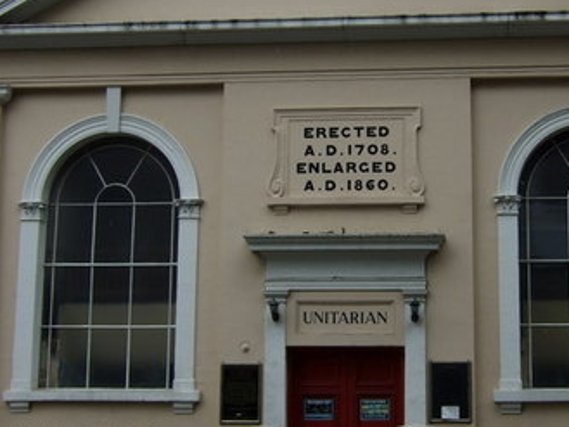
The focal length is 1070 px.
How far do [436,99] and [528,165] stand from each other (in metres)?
1.63

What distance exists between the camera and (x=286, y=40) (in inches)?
611

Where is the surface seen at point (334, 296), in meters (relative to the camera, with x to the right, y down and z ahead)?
(0.70, 1.15, 14.74)

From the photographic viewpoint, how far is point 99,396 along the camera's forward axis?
15.1m

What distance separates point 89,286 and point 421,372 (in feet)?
16.5

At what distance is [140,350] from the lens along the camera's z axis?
15.5 meters

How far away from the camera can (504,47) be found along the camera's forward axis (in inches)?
597

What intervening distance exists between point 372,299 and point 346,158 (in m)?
2.07

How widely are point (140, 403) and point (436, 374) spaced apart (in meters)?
4.14

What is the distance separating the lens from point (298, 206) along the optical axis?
15.0 m

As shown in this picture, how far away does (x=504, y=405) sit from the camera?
14.3 metres

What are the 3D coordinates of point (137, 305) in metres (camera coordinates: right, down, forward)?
(-2.12, 1.33, 15.64)

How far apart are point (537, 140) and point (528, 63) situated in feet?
3.72

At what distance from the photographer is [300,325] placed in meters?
14.8

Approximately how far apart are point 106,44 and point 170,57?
97cm

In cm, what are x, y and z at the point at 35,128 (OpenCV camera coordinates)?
(-368, -126, 1614)

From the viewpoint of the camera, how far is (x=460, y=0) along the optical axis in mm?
15426

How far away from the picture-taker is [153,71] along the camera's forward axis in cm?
1588
